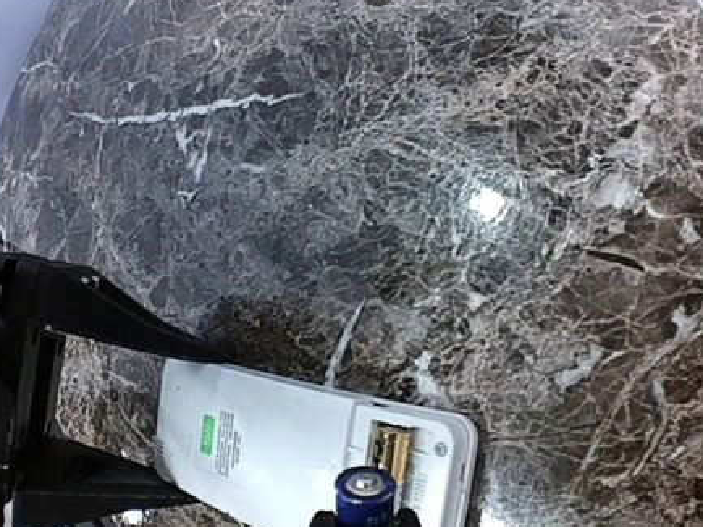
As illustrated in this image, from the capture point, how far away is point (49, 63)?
0.49m

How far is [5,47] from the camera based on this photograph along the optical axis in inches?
22.31

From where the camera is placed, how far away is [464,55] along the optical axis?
18.0cm

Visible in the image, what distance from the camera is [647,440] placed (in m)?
0.12

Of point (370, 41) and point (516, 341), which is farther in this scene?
point (370, 41)

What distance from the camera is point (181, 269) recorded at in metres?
0.26

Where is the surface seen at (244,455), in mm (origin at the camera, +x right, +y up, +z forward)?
(-37, -67, 184)

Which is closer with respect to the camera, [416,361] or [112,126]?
[416,361]

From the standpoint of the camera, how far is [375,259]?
0.614ft

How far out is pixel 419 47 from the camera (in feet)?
0.63

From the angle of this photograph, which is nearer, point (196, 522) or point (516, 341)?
point (516, 341)

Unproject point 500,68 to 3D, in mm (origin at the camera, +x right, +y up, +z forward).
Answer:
(49, 64, 170)

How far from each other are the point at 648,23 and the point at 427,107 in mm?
80

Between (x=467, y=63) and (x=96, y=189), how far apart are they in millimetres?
263

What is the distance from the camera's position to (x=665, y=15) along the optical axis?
0.449 ft

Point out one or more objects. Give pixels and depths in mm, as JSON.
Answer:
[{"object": "dark blue-purple battery", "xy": [366, 497], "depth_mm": 85}]

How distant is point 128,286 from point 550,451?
0.23 metres

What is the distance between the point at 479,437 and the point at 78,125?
37.7 cm
